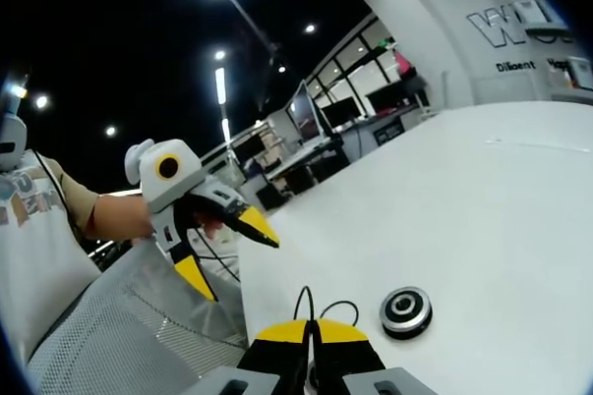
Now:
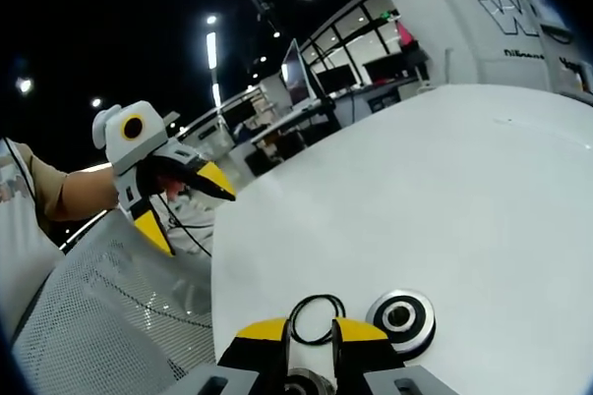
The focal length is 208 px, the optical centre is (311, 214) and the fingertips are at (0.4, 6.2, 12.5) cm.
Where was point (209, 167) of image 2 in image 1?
[251, 213]
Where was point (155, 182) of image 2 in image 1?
[192, 218]
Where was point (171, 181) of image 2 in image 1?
[209, 219]
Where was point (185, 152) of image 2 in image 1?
[224, 193]
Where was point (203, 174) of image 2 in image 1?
[244, 220]
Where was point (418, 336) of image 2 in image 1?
[416, 318]
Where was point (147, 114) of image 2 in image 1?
[182, 154]
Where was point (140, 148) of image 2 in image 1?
[176, 187]
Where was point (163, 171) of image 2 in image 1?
[200, 208]
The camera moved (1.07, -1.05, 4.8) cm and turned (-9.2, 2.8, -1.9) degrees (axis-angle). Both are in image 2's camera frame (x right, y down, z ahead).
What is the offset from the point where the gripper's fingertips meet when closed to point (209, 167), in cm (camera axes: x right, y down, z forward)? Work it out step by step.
Same point in image 1: (251, 213)
Lens distortion: too large to triangulate
Depth by eye: about 18.0 cm
Right of the camera: about -9.8 cm
Down from the camera: about -4.5 cm
Offset = (right, down, depth) - fingertips = (-9.8, -4.5, 18.0) - (0.4, 6.2, 12.5) = (-10.2, -10.7, 5.5) cm
Would closing now pinch that exact spot? no
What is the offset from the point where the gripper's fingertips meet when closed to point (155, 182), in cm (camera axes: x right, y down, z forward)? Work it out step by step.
Same point in image 1: (192, 218)
Lens distortion: too large to triangulate
Depth by eye: about 21.2 cm
Right of the camera: about -20.1 cm
Down from the camera: about -4.2 cm
Offset = (right, down, depth) - fingertips = (-20.1, -4.2, 21.2) - (0.4, 6.2, 12.5) = (-20.5, -10.4, 8.7) cm
Would closing now pinch that exact spot? no
